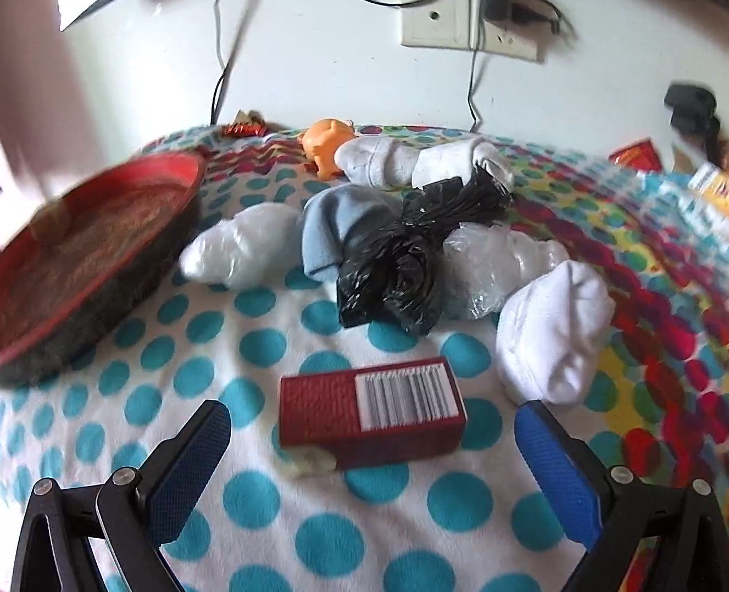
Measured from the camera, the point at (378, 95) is 39.8 cm away.
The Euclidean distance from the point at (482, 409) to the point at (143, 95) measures 66.9 cm.
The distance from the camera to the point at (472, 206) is 16.6 cm.
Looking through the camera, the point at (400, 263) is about 14.0 cm away.
